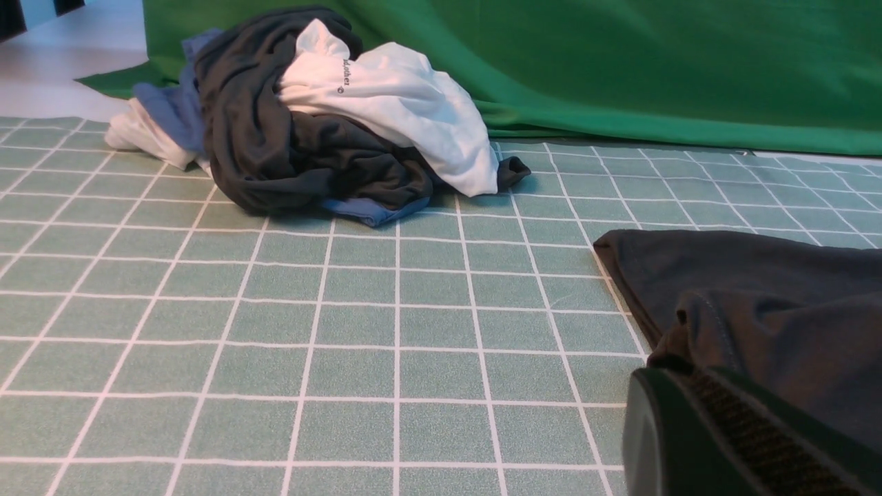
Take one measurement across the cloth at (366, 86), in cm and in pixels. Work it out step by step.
Physical size ≈ 17.1 cm
Opposite edges: (296, 52), (490, 146)
Size in pixels = √((490 - 296)² + (146 - 52)²) = 216 px
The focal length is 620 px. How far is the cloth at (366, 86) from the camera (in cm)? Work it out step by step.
Depth = focal length · physical size / size in pixels = 620 · 17.1 / 216 = 49.1 cm
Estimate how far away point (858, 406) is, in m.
0.299
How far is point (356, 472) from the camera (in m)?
0.280
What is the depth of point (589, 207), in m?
0.519
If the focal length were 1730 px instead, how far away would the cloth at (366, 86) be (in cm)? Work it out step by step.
Depth = focal length · physical size / size in pixels = 1730 · 17.1 / 216 = 137.0 cm
